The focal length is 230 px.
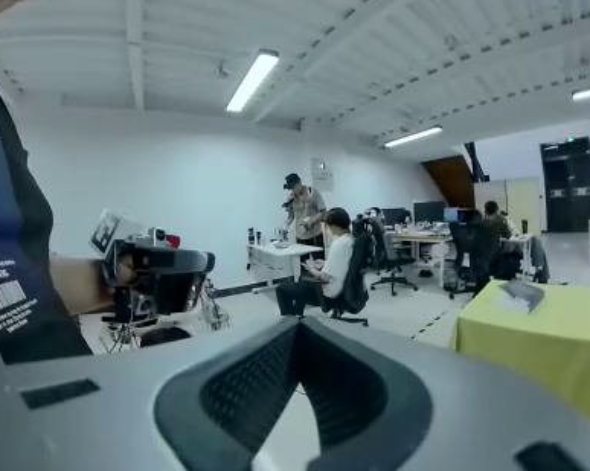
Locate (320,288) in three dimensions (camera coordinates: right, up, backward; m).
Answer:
(0.220, -0.458, -1.956)

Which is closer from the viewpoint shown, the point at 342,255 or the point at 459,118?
the point at 342,255

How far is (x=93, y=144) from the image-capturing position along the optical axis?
239.7 cm

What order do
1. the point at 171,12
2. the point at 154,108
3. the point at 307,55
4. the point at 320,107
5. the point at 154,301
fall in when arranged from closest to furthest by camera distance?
the point at 154,301 < the point at 171,12 < the point at 307,55 < the point at 154,108 < the point at 320,107

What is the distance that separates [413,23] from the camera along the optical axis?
148.6 centimetres

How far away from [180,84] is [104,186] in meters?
1.696

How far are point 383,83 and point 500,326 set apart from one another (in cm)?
316.8

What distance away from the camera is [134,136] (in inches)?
104.55

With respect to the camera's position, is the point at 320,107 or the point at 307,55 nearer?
the point at 307,55

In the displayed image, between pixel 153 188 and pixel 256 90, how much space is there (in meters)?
1.978

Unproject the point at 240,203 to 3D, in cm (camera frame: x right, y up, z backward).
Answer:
(-83.8, 48.1, -343.5)

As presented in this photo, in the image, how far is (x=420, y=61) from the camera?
2.078 metres

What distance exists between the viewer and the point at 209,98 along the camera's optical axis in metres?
2.899

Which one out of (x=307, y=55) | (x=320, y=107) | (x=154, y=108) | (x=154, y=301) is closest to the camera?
(x=154, y=301)

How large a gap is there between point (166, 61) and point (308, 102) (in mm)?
2152

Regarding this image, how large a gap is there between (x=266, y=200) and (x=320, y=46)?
2.337 meters

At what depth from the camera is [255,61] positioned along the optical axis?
1615 millimetres

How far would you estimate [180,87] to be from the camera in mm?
2516

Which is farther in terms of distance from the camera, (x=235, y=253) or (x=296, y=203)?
(x=235, y=253)

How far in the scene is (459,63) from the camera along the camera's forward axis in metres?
1.938

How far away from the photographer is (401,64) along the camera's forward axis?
2191 mm

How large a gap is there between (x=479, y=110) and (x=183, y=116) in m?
5.003

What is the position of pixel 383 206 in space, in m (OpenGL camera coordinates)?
(1.981, 0.627, -4.934)
